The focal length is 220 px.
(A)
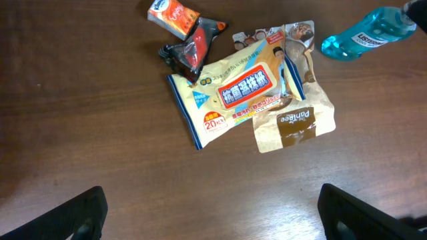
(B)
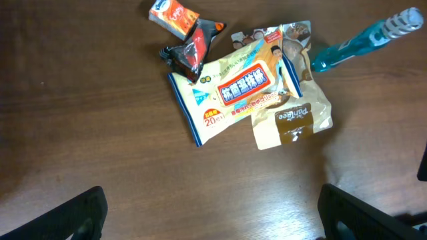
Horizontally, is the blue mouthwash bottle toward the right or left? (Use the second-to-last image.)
Right.

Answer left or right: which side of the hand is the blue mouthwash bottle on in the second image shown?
Right.

